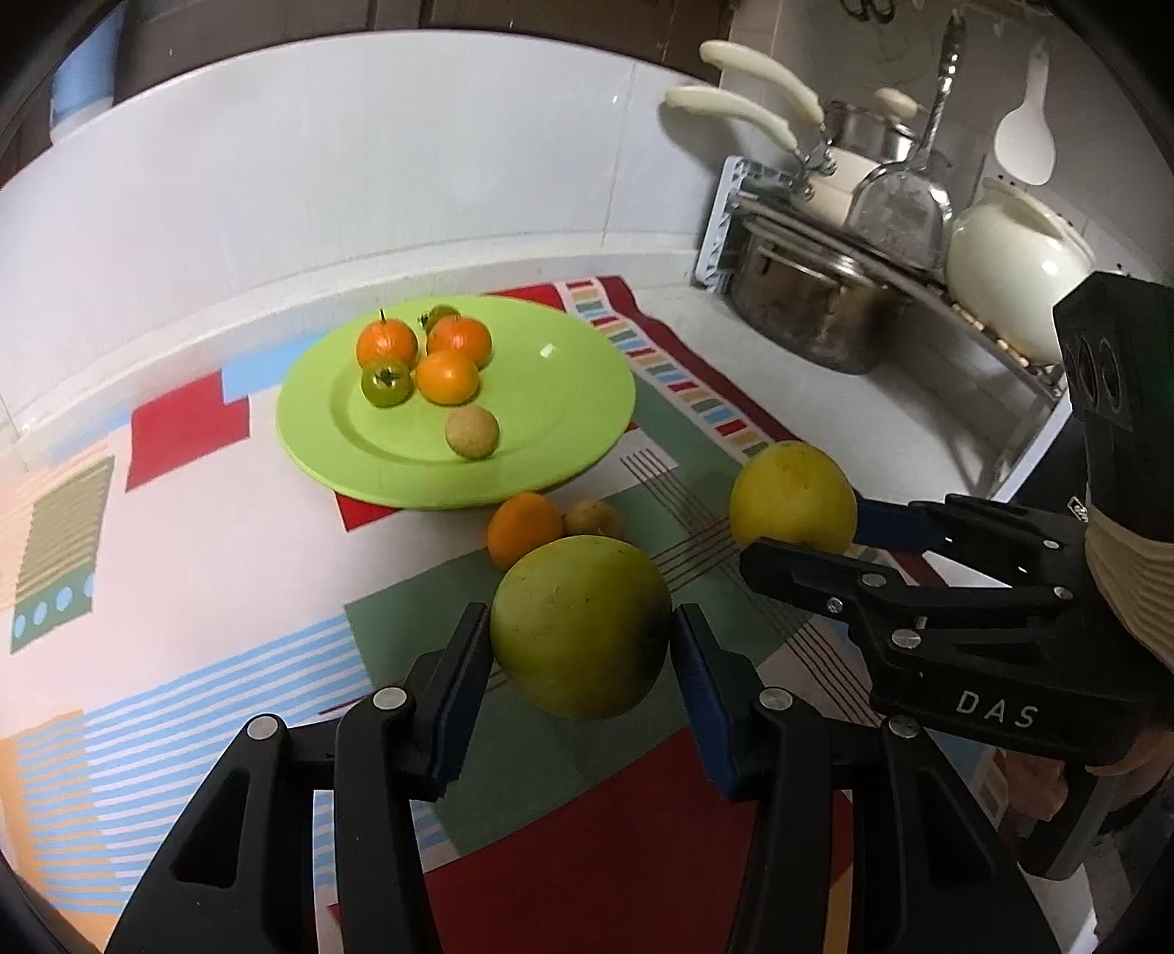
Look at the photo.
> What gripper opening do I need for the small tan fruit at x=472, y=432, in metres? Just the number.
0.03
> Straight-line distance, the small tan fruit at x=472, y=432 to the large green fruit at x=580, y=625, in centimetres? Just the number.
14
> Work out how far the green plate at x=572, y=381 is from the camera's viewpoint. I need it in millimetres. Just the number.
281
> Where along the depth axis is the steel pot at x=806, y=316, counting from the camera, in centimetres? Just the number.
37
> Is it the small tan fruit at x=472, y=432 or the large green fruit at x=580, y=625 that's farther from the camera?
small tan fruit
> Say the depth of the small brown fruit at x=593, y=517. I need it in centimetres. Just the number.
19
